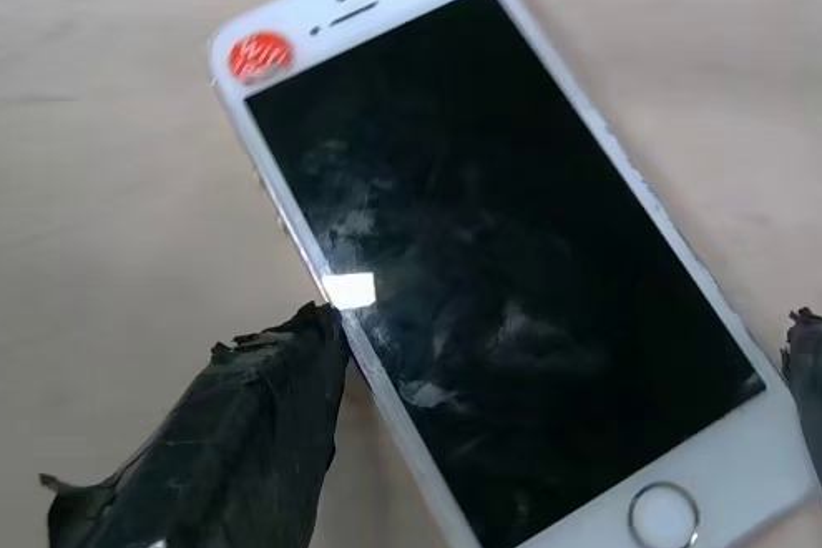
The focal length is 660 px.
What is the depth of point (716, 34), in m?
0.14
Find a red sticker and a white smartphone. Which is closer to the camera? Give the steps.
Red sticker: pixel (263, 53), depth ≈ 12.5 cm
White smartphone: pixel (595, 424), depth ≈ 9.6 cm
Depths: 9.6 < 12.5
Closer to the camera: white smartphone
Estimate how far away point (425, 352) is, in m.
0.10
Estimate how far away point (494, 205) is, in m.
0.11
